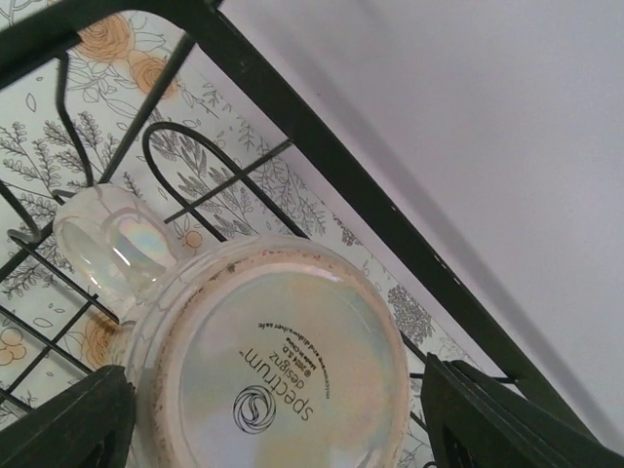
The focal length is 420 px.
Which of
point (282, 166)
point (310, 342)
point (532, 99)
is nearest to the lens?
point (310, 342)

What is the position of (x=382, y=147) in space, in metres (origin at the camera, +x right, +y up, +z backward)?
(0.040, 0.050, -0.245)

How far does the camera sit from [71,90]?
0.22 meters

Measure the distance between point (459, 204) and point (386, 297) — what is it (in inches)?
4.61

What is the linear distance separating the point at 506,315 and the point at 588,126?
0.17 meters

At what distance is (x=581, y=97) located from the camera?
173mm

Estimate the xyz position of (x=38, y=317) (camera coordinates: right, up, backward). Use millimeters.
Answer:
(-138, -42, -199)

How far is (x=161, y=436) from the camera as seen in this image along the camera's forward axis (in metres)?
0.09

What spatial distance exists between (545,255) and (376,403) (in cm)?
17.0

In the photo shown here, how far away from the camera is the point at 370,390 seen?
0.12 meters

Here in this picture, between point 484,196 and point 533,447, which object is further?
point 484,196

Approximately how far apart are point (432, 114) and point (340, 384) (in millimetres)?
146

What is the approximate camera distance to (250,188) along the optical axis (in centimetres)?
28.1

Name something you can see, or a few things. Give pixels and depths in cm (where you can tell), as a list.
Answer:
- upside-down floral ceramic mug [273,361]: 11.4 cm
- thick rim wire [316,136]

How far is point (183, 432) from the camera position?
0.10 m

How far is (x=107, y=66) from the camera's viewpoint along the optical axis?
237 millimetres

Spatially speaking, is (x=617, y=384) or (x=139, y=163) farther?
(x=617, y=384)

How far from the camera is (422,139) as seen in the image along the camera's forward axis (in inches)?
8.95
